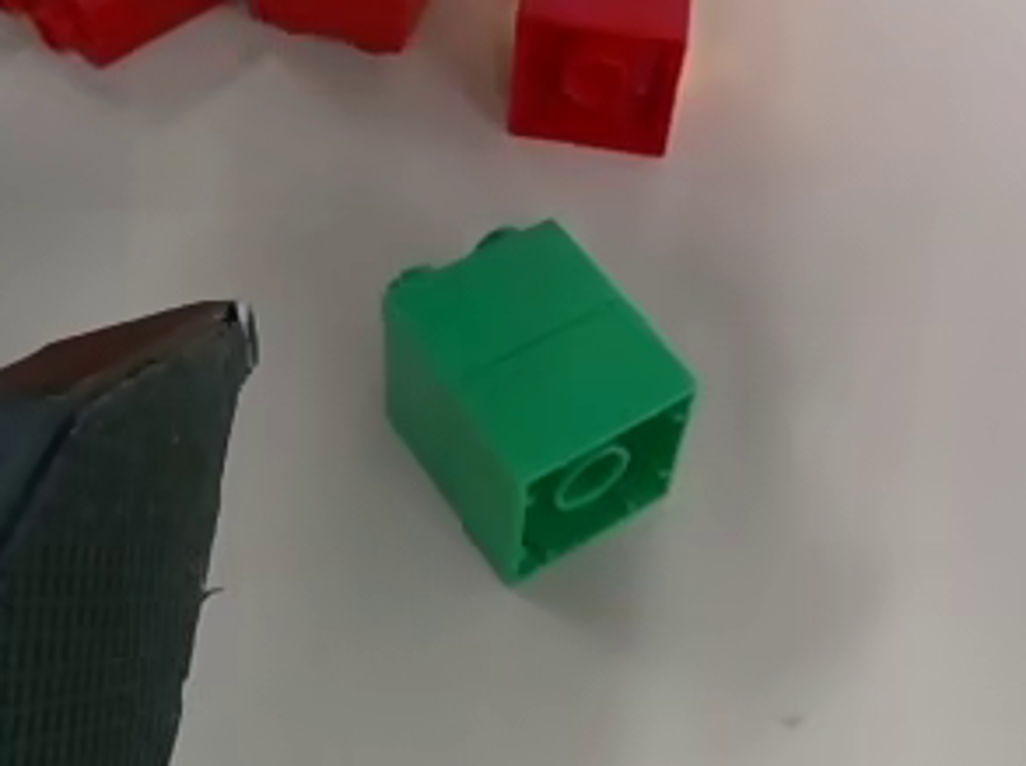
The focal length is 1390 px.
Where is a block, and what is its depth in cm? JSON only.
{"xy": [541, 403], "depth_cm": 18.5}
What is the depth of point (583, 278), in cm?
20.0
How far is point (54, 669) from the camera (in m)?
0.068
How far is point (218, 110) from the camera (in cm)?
25.7
